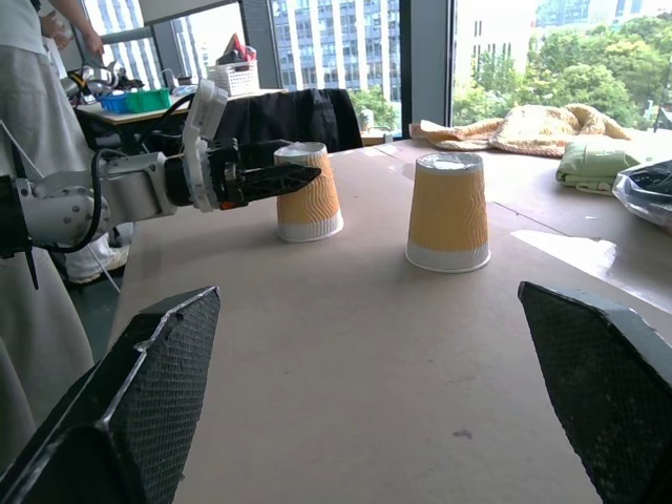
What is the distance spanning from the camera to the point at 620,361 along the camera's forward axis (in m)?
0.067

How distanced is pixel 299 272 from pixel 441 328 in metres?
0.142

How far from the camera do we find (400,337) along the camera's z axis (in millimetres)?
283

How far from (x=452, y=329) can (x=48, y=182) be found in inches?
13.95

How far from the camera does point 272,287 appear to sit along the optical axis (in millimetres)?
360

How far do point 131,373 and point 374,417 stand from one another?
0.609 ft

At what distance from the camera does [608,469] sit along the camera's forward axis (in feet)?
0.228

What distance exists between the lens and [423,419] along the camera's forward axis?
220 millimetres

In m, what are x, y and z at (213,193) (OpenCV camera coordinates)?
(-0.109, -0.054, 0.390)

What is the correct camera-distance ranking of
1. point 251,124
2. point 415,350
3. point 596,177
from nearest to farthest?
point 415,350, point 596,177, point 251,124

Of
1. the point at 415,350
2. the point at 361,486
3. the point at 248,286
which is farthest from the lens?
the point at 248,286

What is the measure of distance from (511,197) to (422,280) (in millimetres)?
216

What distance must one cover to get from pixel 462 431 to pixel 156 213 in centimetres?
32.3

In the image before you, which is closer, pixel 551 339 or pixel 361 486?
pixel 551 339

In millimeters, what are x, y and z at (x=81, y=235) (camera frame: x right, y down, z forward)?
(-217, -13, 361)

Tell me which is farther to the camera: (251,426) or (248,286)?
(248,286)

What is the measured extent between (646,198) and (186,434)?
1.461ft

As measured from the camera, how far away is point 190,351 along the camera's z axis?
8.3 centimetres

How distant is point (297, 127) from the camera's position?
1.028 meters

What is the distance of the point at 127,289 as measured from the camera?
378 millimetres

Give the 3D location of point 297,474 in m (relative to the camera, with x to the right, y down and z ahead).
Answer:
(-0.016, 0.108, 0.200)

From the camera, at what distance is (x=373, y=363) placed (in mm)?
263

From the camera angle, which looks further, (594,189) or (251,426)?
(594,189)
